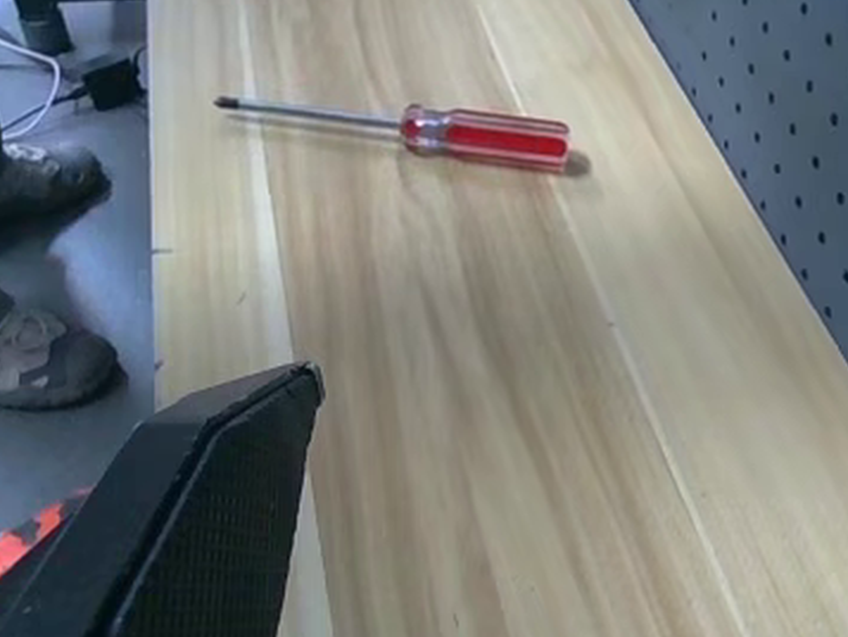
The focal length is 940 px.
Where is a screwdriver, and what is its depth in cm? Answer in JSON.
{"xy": [481, 136], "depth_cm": 46.0}
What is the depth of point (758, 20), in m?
0.440
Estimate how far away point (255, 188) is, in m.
0.435
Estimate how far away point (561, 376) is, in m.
0.387
